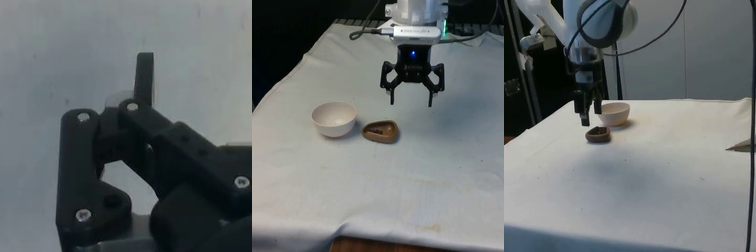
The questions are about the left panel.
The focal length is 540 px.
In this image, the depth of the spot at pixel (x=207, y=127) is roughly 381 mm.
The z-distance from the camera to the spot at pixel (x=217, y=107) is 371 mm.
Ranking the spot at pixel (x=28, y=173) and the spot at pixel (x=154, y=5) by depth, the farther comes out as the spot at pixel (x=28, y=173).
The spot at pixel (x=22, y=202) appears at a camera distance of 436 mm.
In this image, the depth of the spot at pixel (x=47, y=128) is roughly 392 mm.
Seen from the camera, the spot at pixel (x=239, y=128) lies at a depth of 380 mm.
